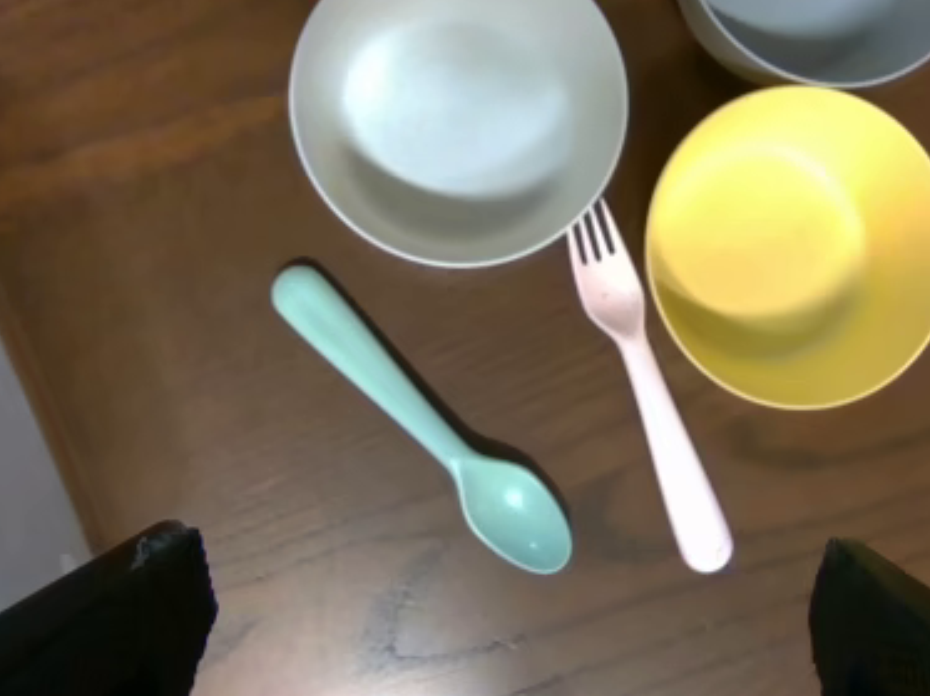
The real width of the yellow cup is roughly 0.118 meters.
